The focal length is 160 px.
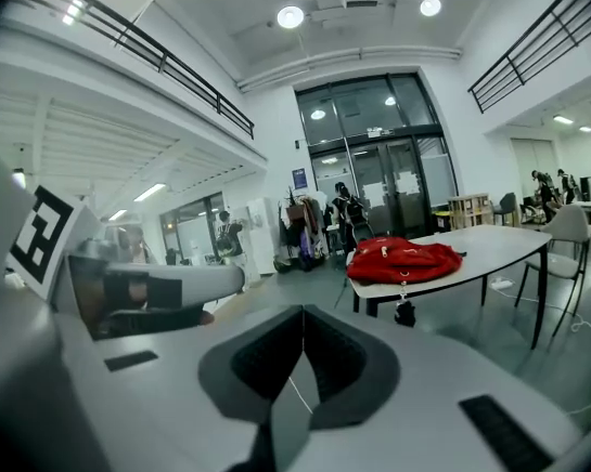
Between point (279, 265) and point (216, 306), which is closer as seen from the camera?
point (216, 306)

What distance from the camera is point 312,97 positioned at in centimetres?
341.0

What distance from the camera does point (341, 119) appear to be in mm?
3347

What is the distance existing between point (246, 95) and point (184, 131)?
123.87 inches

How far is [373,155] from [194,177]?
434.5 centimetres

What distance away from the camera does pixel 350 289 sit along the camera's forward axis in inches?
78.79

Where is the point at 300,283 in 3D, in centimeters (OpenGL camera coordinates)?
(8.7, -78.7, -268.0)

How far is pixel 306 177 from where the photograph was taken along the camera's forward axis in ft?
11.323

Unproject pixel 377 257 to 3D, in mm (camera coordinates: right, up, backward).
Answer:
(320, -86, -595)

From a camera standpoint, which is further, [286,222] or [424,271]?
[286,222]

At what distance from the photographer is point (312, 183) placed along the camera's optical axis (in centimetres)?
343.6

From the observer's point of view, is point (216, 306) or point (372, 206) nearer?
point (216, 306)

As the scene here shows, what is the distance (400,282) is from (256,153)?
137.73 inches

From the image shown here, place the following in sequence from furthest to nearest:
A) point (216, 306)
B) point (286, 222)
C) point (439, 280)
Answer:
point (286, 222) > point (216, 306) > point (439, 280)

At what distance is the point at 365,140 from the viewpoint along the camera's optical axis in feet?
10.618

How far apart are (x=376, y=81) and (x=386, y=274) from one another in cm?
510.4

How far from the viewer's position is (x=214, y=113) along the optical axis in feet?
6.043

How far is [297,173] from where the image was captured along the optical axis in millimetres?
3486

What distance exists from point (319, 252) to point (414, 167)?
9.885ft

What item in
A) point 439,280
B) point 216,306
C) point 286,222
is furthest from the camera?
point 286,222

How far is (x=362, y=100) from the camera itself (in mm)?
3132

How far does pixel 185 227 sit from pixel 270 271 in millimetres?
3469

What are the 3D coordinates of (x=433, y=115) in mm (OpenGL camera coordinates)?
(3482, 3038, -2713)
